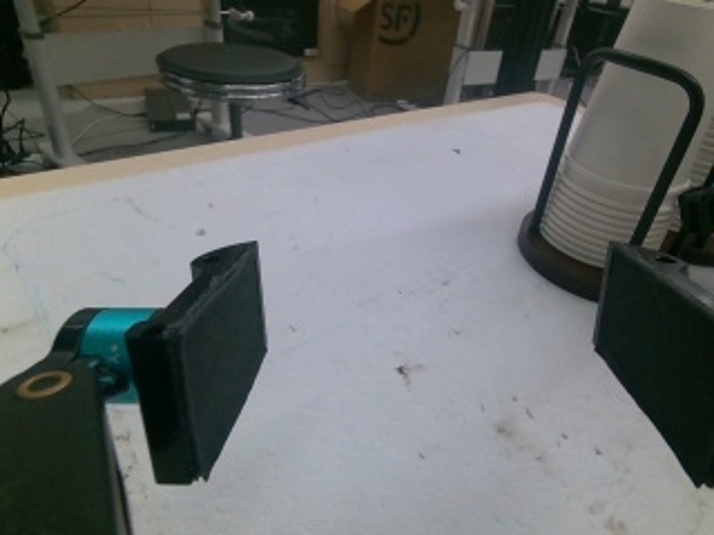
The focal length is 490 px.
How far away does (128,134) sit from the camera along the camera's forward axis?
6.358 ft

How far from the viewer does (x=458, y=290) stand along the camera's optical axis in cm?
27.5

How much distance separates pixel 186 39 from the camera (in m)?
1.708

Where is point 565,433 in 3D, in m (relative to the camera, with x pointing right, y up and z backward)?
(0.089, -0.071, -0.199)

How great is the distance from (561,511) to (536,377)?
0.213ft

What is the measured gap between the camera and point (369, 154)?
421 mm

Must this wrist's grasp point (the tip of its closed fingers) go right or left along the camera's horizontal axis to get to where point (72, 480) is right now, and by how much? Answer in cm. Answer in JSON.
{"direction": "left", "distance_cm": 4.5}

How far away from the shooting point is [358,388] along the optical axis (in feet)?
0.695

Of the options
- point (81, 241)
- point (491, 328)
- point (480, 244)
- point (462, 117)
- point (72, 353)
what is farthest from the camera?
point (462, 117)

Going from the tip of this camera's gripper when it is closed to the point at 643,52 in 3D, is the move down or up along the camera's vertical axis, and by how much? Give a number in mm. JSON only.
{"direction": "up", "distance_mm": 115}

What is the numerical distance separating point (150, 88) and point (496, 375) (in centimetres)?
227.9

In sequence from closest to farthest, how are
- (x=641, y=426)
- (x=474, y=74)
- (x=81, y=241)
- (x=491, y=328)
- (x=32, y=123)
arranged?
(x=641, y=426) < (x=491, y=328) < (x=81, y=241) < (x=32, y=123) < (x=474, y=74)

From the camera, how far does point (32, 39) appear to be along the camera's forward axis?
1408 millimetres

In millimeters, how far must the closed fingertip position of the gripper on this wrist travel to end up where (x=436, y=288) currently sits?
164

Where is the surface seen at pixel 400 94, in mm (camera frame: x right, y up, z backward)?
(243, 950, -2650)

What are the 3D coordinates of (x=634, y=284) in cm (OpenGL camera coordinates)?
(5.4, -0.3, -9.0)

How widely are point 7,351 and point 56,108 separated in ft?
5.208

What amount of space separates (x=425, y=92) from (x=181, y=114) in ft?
4.369

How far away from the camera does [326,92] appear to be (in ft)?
8.689

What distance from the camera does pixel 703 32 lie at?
0.215 metres

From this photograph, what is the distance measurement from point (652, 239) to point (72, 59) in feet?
5.605

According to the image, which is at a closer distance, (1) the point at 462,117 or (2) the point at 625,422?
(2) the point at 625,422

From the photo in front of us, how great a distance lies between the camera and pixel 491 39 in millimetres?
2261

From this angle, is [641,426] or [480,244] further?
[480,244]

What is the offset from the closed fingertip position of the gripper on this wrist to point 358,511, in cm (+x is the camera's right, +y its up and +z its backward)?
(-1.6, -7.7, -5.5)

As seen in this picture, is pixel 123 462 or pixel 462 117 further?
pixel 462 117
